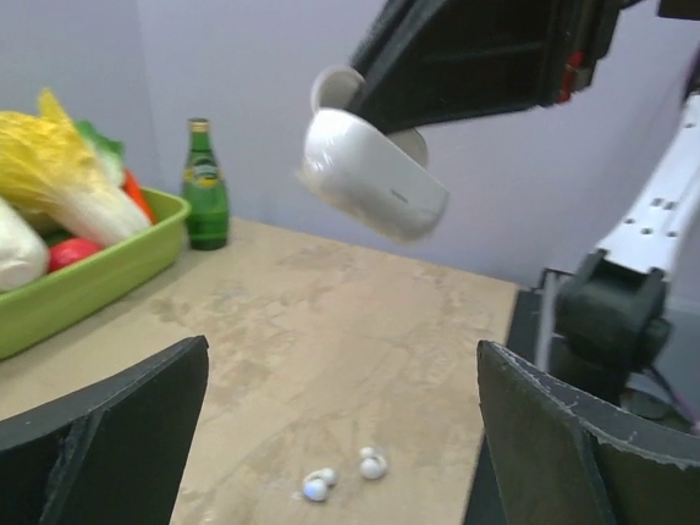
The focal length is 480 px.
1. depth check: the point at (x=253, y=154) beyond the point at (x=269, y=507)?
Yes
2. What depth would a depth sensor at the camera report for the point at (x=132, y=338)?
0.522 m
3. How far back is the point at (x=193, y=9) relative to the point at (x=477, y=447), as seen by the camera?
0.368 m
